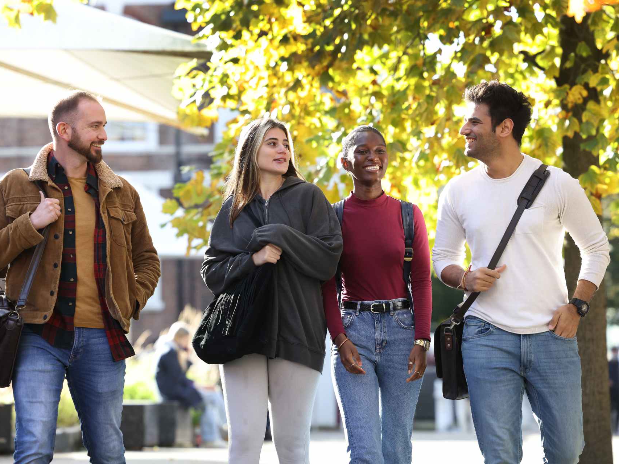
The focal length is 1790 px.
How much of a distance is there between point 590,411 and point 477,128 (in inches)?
236

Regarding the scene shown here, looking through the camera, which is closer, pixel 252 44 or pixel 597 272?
pixel 597 272

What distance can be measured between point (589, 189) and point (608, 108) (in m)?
0.88

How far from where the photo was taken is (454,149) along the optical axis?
1381cm

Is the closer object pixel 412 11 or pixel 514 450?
pixel 514 450

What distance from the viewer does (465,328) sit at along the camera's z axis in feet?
27.1

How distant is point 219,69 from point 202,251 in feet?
37.1

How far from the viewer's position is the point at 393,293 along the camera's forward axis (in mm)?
8703

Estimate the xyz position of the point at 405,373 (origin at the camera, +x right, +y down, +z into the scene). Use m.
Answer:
(0.47, 0.69, 8.69)

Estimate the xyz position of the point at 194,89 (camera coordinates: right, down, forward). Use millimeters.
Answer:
(-945, -1170, 14755)

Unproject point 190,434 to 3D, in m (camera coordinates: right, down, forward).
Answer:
(-1.54, 2.60, 23.12)

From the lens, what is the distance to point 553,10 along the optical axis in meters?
12.4

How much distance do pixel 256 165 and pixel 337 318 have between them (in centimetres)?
83

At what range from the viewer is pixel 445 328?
8.21 m

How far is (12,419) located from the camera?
17829 mm

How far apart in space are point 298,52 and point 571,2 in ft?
22.1

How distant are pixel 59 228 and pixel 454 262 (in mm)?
1880

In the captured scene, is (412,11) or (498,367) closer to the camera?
(498,367)

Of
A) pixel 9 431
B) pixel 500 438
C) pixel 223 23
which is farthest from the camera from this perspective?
pixel 9 431

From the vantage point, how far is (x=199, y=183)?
590 inches

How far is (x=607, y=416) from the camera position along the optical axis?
13.9 m

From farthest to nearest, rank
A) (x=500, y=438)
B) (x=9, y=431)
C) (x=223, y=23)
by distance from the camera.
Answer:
1. (x=9, y=431)
2. (x=223, y=23)
3. (x=500, y=438)

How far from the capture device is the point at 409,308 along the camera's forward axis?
8.83m
